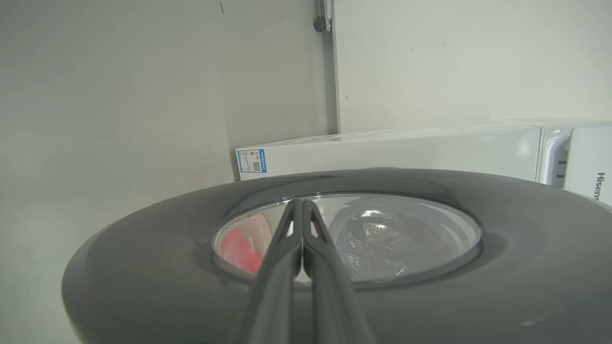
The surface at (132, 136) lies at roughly 42.2 cm from the camera.
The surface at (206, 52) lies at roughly 53.6 cm from the camera.
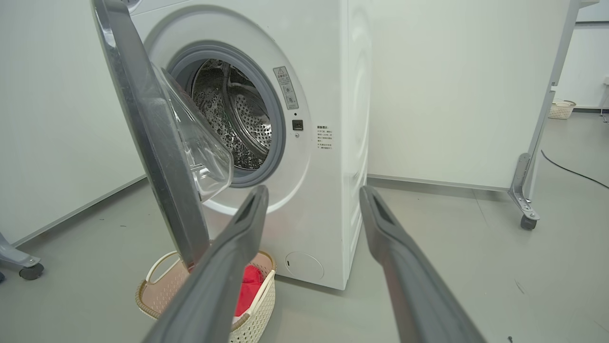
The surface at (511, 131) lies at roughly 77.9 cm from the camera.
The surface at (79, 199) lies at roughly 93.9 cm from the camera.
